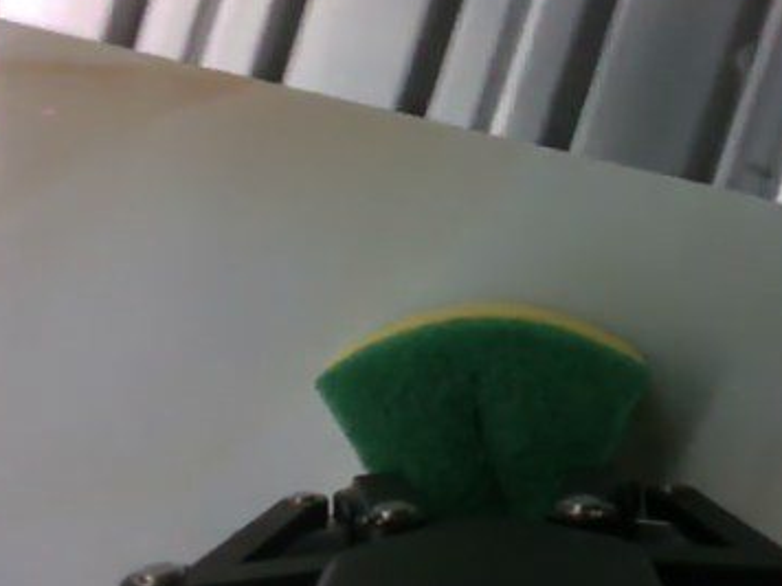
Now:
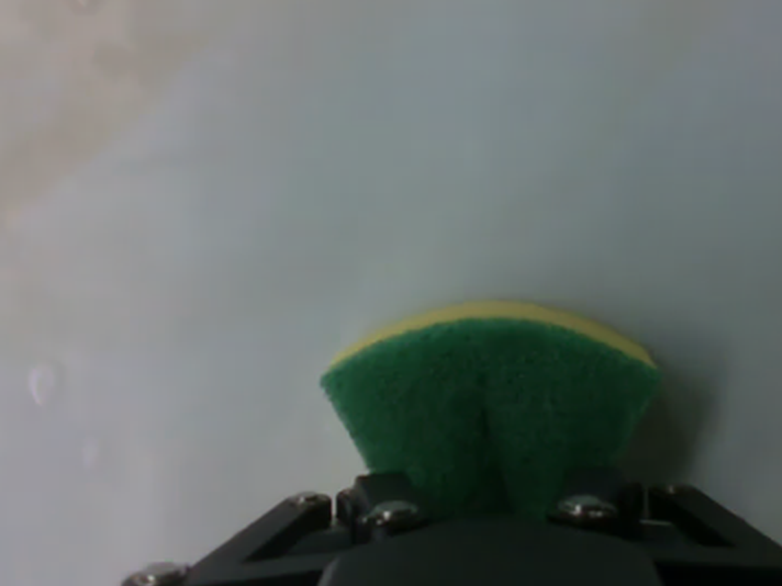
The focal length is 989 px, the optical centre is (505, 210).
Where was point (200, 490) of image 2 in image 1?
out of view
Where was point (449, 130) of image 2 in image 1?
[103, 400]
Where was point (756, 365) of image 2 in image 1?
out of view
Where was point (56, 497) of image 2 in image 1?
out of view
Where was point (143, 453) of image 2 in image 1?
out of view
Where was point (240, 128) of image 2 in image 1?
out of view
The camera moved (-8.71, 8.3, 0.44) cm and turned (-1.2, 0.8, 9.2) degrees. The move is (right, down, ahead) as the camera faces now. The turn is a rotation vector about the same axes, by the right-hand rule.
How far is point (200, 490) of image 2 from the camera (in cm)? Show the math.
Same point in image 1: out of view, so can't triangulate
Depth by eye ≈ 26.4 cm
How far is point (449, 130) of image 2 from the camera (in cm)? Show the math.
Same point in image 1: (103, 400)
Lens distortion: small
With the camera's turn undone = (103, 400) rotated by (1.2, -0.8, -9.2) degrees = (123, 443)
Disparity in x = 123 - 449 = -326 px
Pixels from centre = 123 - 505 = -382 px
Depth = (focal length · move right - pixels from centre · move ahead) / disparity = (989 · (-8.71) - (-382) · 0.44) / (-326) = (-8614.19 - (-168.08)) / (-326) = -8446.11 / (-326) = 25.9 cm
